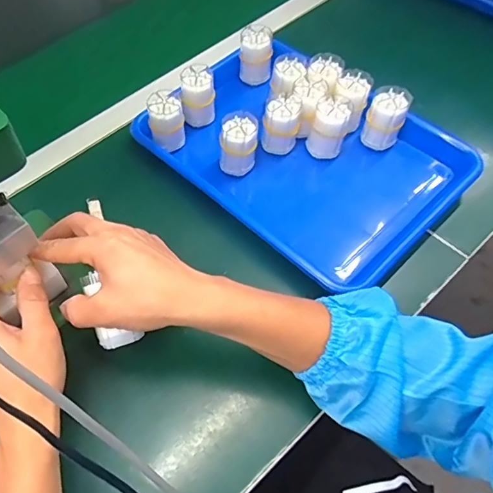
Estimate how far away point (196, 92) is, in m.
0.539
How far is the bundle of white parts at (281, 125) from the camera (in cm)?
52.7
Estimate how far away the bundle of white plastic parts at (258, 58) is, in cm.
59.1
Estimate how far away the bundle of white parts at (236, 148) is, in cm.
51.2
